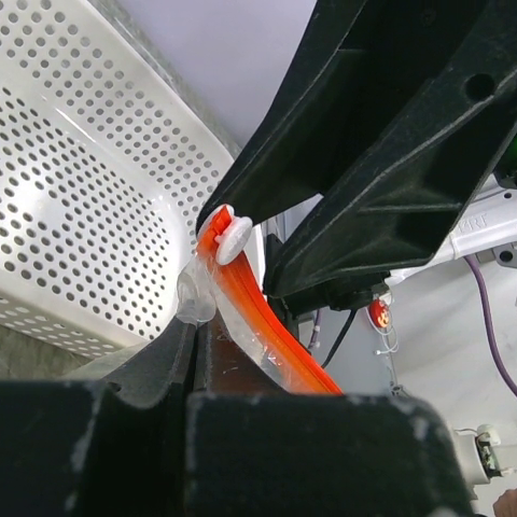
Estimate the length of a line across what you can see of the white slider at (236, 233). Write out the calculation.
Actual size ≈ 1.7 cm
Edge pixels: (216, 259), (249, 218)
Apparent size = √((249 - 216)² + (259 - 218)²) = 53 px
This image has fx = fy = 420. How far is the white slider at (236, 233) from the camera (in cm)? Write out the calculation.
Depth = focal length · actual size / apparent size = 420 · 1.7 / 53 = 13.5 cm
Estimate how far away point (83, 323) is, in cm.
20.6
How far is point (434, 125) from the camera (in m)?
0.12
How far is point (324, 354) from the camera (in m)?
0.66
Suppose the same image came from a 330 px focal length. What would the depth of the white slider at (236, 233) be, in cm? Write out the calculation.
Depth = focal length · actual size / apparent size = 330 · 1.7 / 53 = 10.6 cm
